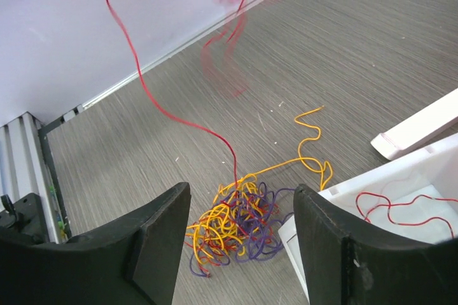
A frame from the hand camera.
Along the camera's viewing axis, the white bin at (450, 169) is 24.8 centimetres out.
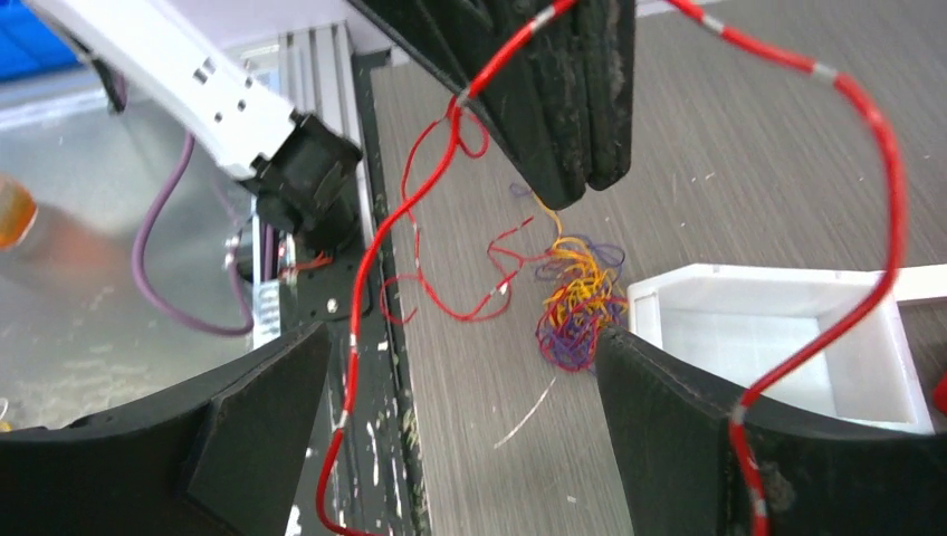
Along the camera's viewing axis, the white bin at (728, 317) is 43.2 centimetres out.
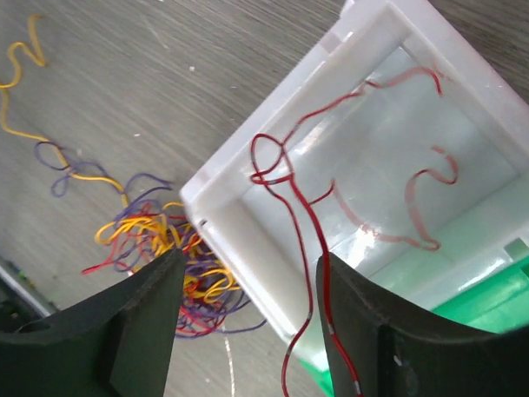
Along the camera's viewing axis, the white bin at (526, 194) is 15.7 centimetres out.
